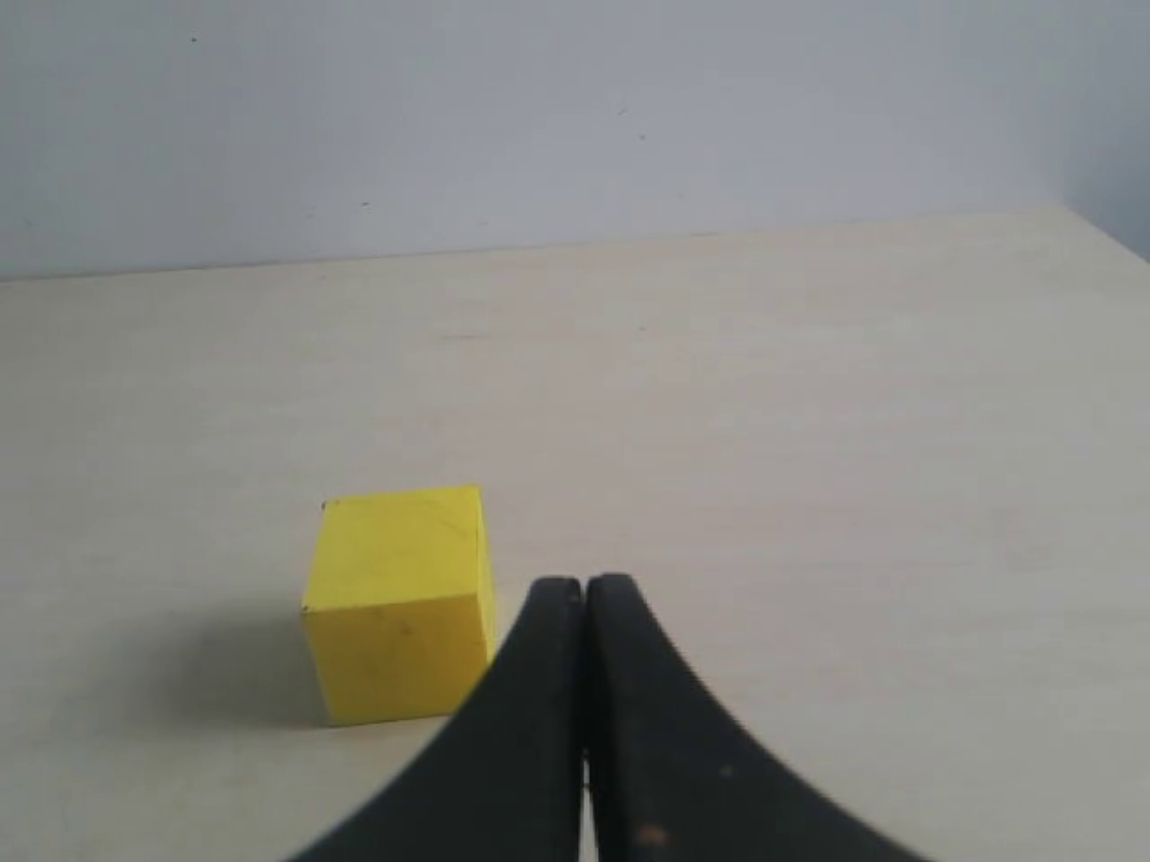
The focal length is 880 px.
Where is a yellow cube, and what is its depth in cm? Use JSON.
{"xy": [399, 602], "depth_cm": 28.4}
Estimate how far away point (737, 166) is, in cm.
64.1
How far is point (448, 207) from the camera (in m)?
0.65
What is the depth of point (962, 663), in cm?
32.1
